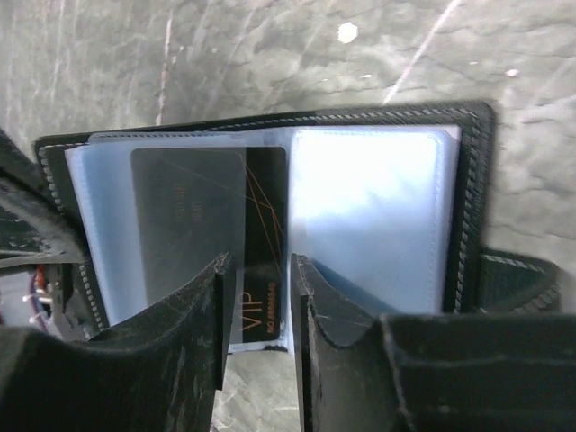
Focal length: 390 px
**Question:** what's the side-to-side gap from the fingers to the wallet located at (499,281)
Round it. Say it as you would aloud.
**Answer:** right seven centimetres

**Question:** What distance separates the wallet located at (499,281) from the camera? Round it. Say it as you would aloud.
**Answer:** eleven centimetres

